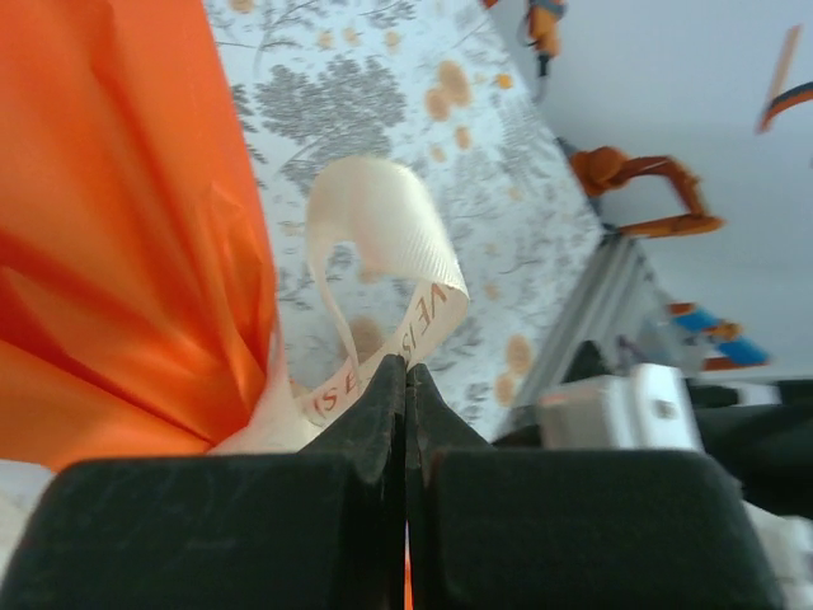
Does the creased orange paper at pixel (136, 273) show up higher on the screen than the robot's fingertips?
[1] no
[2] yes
[2]
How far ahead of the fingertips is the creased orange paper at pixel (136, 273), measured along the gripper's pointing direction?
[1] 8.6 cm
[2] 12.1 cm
[1]
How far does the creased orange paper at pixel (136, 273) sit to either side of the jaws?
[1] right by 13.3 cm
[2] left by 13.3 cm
[2]
